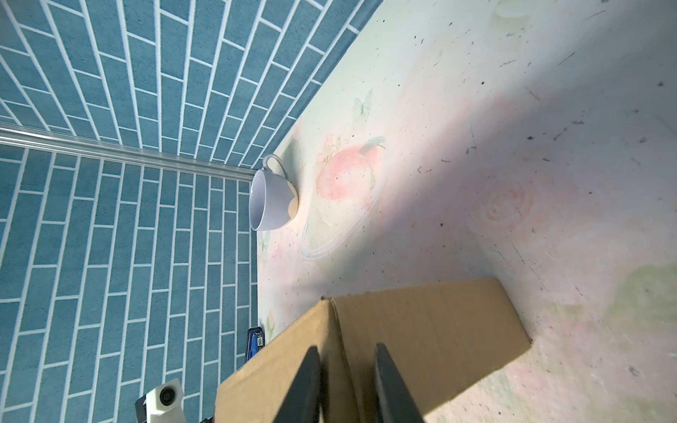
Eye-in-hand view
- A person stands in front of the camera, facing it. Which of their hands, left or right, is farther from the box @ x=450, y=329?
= right
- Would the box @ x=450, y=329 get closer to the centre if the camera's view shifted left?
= no
